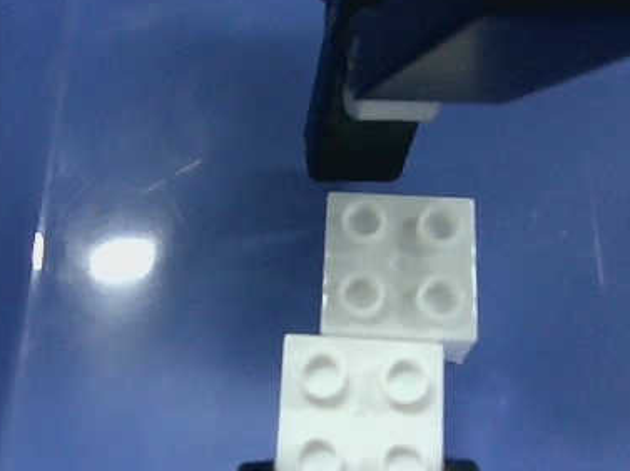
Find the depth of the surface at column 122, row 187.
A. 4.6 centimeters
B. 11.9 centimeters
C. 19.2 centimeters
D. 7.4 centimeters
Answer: C.
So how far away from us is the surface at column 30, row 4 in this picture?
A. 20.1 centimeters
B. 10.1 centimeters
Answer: A.
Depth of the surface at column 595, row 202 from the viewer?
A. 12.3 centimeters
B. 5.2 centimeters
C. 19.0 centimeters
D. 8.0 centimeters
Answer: C.
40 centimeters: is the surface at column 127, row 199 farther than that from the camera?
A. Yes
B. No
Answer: B.
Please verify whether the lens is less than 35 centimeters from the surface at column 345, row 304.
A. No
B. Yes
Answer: B.
